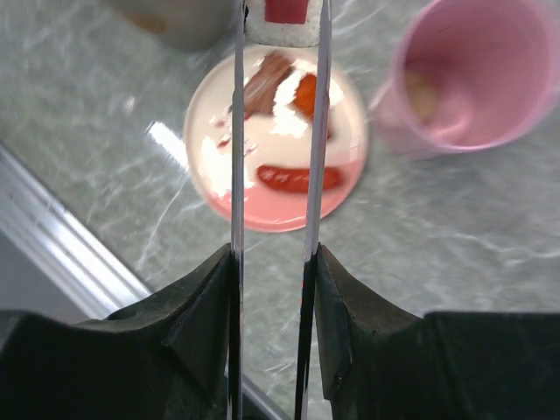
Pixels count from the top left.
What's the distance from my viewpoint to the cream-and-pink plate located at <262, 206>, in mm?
404

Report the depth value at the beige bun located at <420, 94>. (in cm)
36.1

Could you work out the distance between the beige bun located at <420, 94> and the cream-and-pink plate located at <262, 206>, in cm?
21.0

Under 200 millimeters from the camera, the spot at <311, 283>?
Yep

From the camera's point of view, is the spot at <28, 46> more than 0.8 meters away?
Nope

